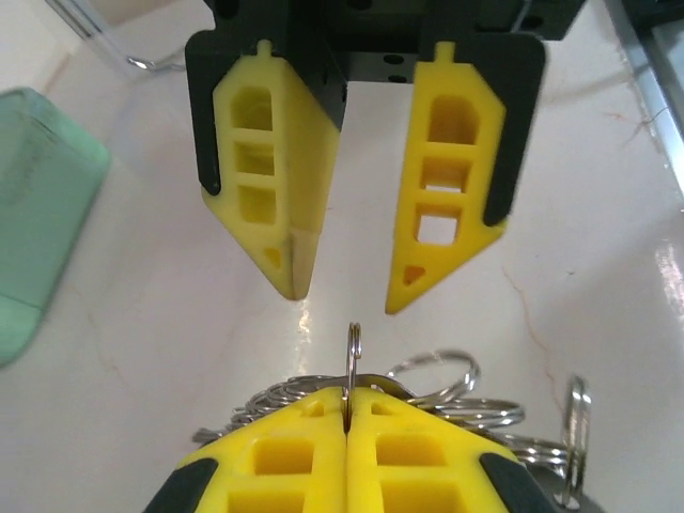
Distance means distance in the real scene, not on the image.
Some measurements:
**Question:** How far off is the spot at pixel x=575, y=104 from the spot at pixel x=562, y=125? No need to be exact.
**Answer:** 2 centimeters

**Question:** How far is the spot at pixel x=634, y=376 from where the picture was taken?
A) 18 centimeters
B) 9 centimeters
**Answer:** A

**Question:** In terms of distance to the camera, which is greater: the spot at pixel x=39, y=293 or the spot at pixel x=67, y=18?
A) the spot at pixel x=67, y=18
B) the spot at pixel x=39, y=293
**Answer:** A

